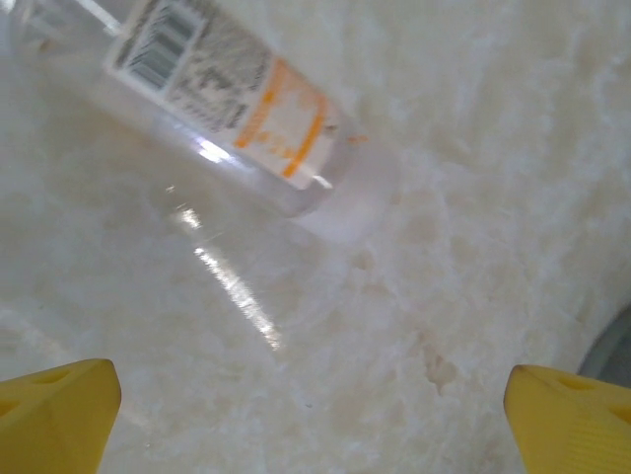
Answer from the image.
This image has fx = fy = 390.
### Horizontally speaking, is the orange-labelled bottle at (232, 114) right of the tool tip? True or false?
false

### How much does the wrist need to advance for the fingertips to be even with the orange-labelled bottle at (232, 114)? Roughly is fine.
around 3 inches

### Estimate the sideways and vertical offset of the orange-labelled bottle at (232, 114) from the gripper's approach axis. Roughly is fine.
left: 1 inch, up: 2 inches

